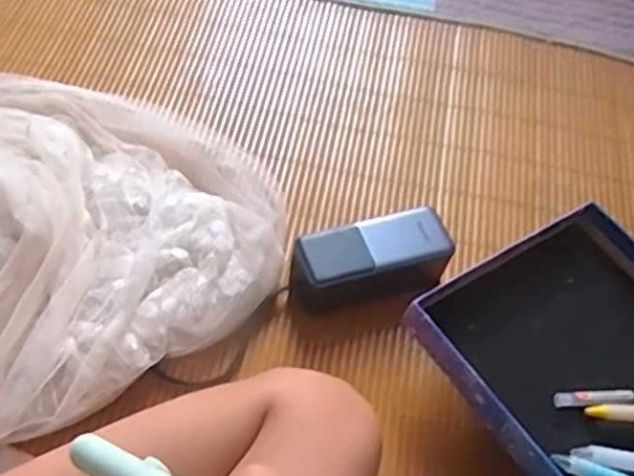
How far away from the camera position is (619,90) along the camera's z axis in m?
0.81

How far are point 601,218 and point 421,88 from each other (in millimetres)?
262

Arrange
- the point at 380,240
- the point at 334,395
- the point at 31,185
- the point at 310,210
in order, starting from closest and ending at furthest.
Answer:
the point at 334,395
the point at 31,185
the point at 380,240
the point at 310,210

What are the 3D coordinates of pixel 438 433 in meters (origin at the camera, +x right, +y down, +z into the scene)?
(0.095, 0.157, 0.529)

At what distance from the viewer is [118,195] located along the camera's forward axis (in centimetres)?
58.6

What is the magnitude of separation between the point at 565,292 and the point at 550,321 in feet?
0.11

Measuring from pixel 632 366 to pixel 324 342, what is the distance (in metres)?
0.23

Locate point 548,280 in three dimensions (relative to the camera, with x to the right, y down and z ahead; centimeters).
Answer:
(18.3, 3.7, 55.6)

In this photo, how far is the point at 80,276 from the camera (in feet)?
1.68

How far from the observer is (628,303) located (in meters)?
0.55

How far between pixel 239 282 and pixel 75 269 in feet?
0.44

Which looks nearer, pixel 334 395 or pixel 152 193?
pixel 334 395

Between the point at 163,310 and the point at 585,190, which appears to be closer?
the point at 163,310

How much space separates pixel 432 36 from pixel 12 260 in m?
0.54

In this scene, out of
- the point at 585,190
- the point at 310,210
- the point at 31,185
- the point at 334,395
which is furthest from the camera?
the point at 585,190

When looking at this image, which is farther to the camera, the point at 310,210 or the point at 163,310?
the point at 310,210

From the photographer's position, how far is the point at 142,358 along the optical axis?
0.49m

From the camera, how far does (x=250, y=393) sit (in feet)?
1.45

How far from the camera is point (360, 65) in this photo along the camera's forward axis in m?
0.78

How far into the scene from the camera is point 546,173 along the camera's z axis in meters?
0.71

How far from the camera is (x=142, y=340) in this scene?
491 millimetres

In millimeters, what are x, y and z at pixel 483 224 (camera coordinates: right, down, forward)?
(155, -10, 661)

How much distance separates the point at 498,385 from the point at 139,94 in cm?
46.0
